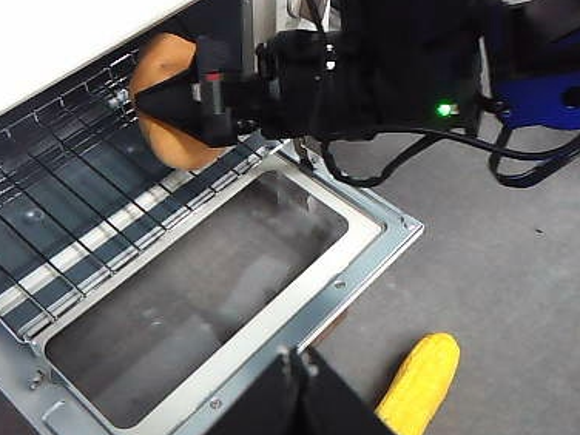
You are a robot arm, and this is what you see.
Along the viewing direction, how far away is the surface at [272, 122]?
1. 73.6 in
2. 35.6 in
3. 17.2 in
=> 3
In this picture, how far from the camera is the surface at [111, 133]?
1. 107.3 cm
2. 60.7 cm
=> 2
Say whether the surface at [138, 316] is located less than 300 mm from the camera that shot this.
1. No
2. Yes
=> 1
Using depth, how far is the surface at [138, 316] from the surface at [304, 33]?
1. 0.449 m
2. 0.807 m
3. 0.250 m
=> 3
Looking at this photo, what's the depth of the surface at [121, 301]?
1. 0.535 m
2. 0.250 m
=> 1
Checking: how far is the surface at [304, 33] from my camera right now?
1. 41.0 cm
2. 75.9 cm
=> 1
